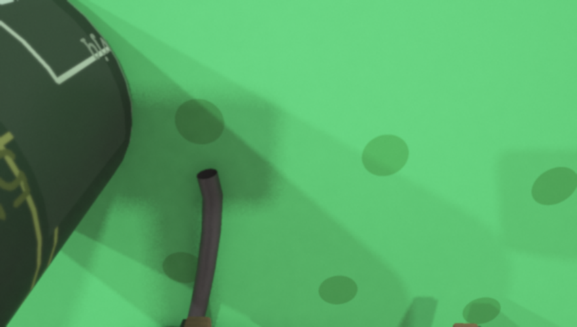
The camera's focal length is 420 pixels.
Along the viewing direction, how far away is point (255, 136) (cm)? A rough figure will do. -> About 12cm.
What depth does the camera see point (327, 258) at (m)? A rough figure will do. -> About 0.14m.
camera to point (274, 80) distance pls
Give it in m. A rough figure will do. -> About 0.11m.
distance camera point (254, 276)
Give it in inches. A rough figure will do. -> About 6in.
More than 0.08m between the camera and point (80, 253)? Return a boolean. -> True
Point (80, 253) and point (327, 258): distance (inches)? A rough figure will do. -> About 3in.
